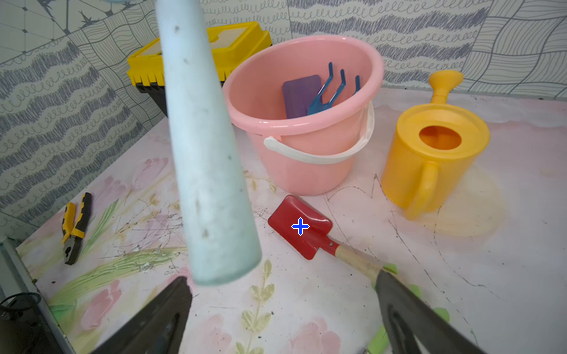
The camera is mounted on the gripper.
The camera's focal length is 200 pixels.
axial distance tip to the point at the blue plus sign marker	0.195 m
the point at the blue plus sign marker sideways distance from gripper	0.031 m right
